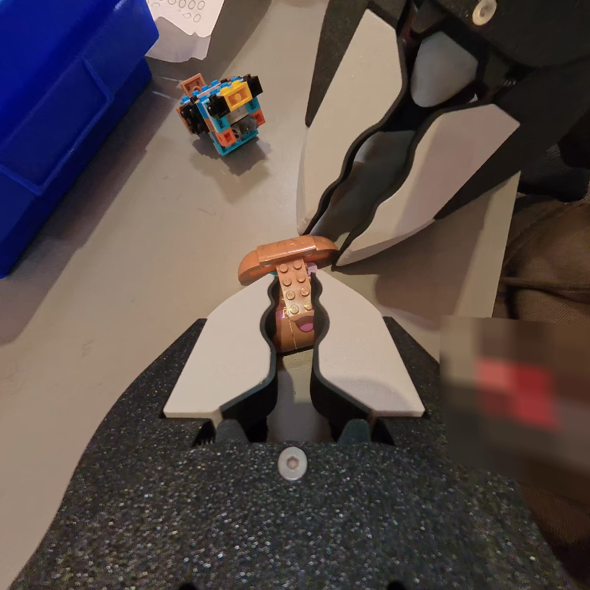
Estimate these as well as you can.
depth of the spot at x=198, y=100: 15.1cm
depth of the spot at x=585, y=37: 7.3cm
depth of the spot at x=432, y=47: 9.8cm
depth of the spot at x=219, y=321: 9.4cm
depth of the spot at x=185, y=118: 16.0cm
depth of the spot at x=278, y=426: 13.4cm
